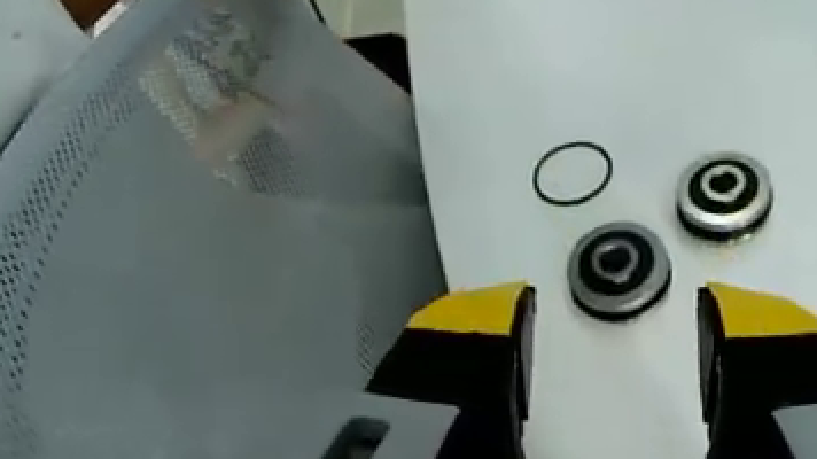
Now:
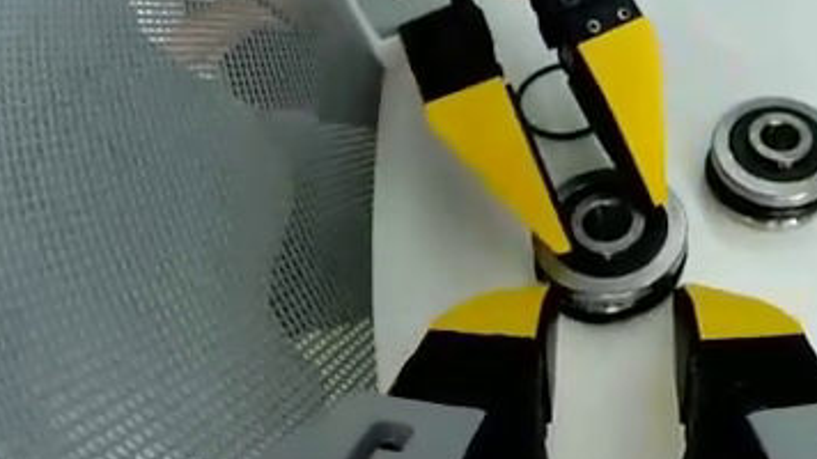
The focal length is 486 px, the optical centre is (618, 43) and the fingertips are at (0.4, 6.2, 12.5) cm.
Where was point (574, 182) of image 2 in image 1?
[589, 235]
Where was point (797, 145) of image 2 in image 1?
[736, 187]
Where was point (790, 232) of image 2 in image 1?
[746, 244]
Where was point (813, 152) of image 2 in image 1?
[748, 189]
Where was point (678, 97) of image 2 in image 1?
[647, 158]
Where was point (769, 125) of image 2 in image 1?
[715, 175]
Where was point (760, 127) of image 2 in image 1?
[709, 178]
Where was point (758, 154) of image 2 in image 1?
[709, 199]
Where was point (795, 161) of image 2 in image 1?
[736, 198]
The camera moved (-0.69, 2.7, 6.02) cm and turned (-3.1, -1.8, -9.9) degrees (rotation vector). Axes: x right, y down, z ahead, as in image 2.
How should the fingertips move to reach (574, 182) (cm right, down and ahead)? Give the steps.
In image 1: (589, 235)
Lens distortion: too large to triangulate
Estimated depth ≈ 13.1 cm
Right of the camera ≈ -1.2 cm
Down from the camera ≈ 3.9 cm
Offset = (right, down, depth) - fingertips = (-1.2, 3.9, 13.1) - (0.4, 6.2, 12.5) = (-1.6, -2.3, 0.6) cm
Between the fingers? no
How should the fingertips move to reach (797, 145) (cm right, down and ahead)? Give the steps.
In image 1: (736, 187)
Lens distortion: small
Without the rotation = (736, 187) rotated by (3.1, 1.8, 9.9) degrees = (726, 179)
Shift in x = 726 - 797 = -71 px
Pixels from centre = 726 - 618 = 108 px
Depth = (focal length · move right - pixels from centre · move ahead) / shift = (486 · (-0.69) - 108 · 6.02) / (-71) = (-335.34 - 650.16) / (-71) = -985.5 / (-71) = 13.9 cm
Right of the camera ≈ 5.5 cm
Down from the camera ≈ 3.1 cm
Offset = (right, down, depth) - fingertips = (5.5, 3.1, 13.9) - (0.4, 6.2, 12.5) = (5.1, -3.1, 1.4) cm
Between the fingers? no
